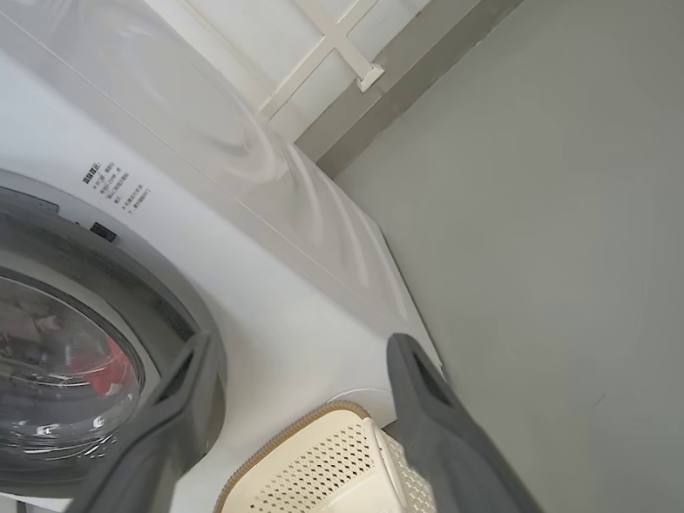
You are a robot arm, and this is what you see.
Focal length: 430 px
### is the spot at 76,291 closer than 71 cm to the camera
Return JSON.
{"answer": true}

